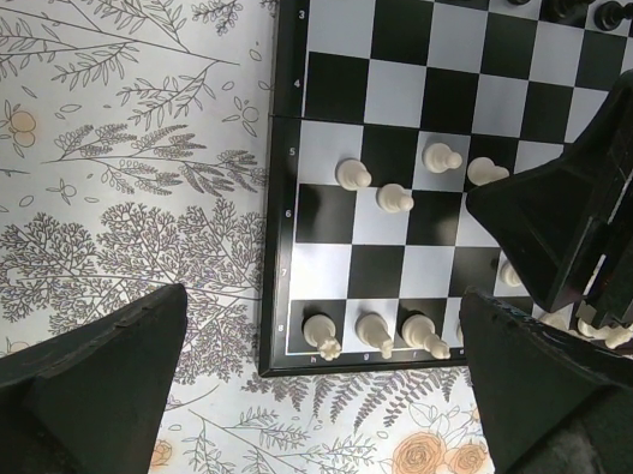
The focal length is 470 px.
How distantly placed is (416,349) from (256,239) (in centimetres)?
11.6

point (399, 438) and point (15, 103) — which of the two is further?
point (399, 438)

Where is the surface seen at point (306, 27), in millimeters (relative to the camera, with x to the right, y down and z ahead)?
(-5, -101, 225)

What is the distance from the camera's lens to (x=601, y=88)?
0.271 m

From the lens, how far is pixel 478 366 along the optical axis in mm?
128

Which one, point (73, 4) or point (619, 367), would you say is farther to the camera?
point (73, 4)

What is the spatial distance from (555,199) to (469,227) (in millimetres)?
77

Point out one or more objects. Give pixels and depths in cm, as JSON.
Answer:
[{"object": "board", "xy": [286, 184], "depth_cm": 24.0}]

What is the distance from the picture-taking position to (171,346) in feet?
0.444

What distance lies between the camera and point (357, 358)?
27.3cm

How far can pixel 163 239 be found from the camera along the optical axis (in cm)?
24.8

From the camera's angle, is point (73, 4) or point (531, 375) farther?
point (73, 4)

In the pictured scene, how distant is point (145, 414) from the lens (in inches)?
4.60

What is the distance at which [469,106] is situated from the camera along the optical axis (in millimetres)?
253

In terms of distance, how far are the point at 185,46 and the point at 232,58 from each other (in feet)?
0.075

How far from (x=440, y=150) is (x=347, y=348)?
0.401ft

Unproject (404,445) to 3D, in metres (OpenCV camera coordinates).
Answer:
(0.060, 0.143, 0.317)

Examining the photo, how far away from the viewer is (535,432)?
0.093 m
